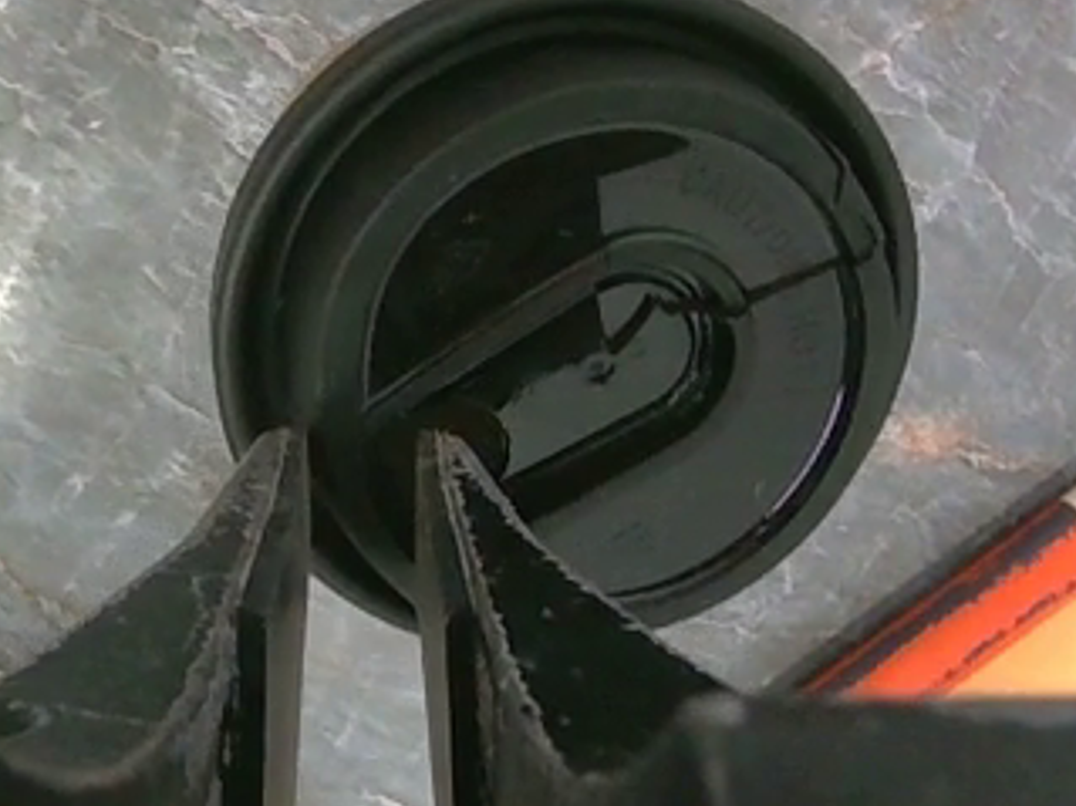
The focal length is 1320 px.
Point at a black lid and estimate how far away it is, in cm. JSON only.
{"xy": [575, 224], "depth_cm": 14.7}
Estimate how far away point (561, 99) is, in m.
0.144
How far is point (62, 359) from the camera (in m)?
0.249
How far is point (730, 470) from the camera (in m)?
0.159
